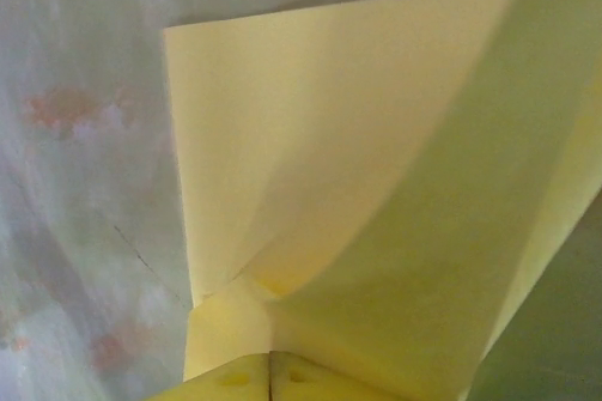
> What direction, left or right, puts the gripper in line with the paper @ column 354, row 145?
right
